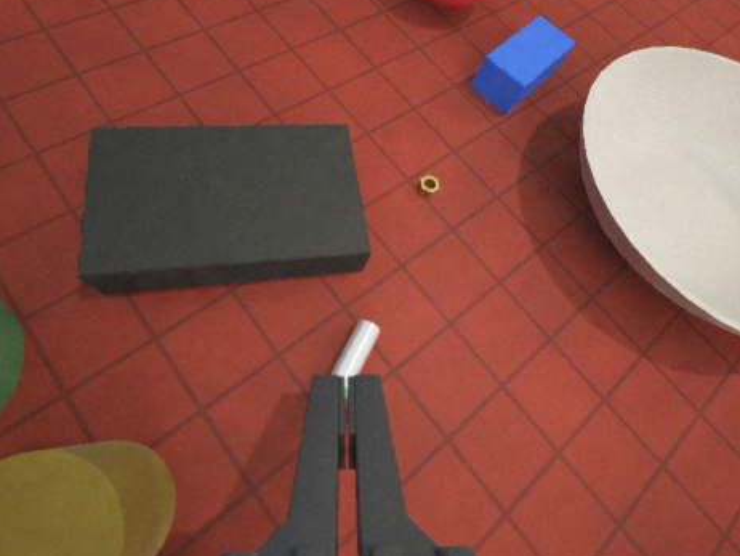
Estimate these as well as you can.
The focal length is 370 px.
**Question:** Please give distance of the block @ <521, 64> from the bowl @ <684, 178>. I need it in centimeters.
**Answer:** The bowl @ <684, 178> lies at a distance from the block @ <521, 64> of about 12.5 cm.

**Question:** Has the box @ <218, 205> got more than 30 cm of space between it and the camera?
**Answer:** Nope

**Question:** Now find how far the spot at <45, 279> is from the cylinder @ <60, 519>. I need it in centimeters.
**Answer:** distance from the cylinder @ <60, 519> to the spot at <45, 279> is roughly 10.2 cm

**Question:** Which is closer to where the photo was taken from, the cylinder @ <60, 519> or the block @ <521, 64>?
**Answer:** Between the block @ <521, 64> and the cylinder @ <60, 519>, the nearer to the camera turns out to be the cylinder.

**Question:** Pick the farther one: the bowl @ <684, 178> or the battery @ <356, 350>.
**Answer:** Checking the bowl @ <684, 178> against the battery @ <356, 350>, the farther from the camera turns out to be the bowl.

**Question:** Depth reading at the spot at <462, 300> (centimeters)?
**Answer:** The range from the camera to the spot at <462, 300> is 18.1 cm.

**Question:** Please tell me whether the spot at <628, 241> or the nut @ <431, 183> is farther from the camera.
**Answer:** Looking at the spot at <628, 241> and the nut @ <431, 183>, the one further back is the nut @ <431, 183>.

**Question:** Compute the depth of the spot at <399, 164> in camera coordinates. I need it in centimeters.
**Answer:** The estimated depth of the spot at <399, 164> from the camera is 20.3 cm.

